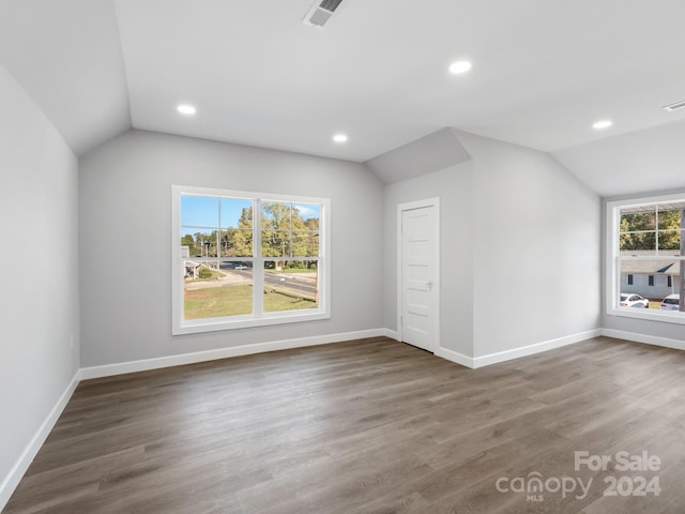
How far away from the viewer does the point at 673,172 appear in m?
4.52

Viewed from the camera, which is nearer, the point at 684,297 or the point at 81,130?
the point at 81,130

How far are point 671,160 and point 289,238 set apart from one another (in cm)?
501

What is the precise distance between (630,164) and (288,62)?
15.6 ft

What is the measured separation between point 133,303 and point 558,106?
492cm

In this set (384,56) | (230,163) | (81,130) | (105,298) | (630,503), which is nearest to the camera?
(630,503)

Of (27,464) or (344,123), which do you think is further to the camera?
(344,123)

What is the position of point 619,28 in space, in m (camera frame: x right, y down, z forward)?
(1.73, -1.43, 2.14)

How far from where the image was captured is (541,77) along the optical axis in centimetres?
278

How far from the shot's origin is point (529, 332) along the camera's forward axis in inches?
180

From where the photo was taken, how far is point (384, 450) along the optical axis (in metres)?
2.38

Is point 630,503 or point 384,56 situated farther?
point 384,56

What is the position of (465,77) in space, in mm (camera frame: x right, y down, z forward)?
(998, -1460, 2795)

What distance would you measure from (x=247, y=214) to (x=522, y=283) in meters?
3.78

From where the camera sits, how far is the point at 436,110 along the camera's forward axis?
3447 mm

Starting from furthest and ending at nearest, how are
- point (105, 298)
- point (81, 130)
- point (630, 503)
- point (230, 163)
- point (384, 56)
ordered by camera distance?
point (230, 163)
point (105, 298)
point (81, 130)
point (384, 56)
point (630, 503)

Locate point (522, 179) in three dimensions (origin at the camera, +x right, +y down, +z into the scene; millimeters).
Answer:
(2375, -1022, 4520)

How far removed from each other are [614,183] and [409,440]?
5064 mm

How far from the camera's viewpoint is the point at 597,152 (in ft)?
15.0

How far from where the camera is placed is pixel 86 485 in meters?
2.03

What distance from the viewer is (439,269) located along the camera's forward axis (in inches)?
178

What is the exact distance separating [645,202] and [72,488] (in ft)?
23.8

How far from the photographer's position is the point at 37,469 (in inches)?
85.7
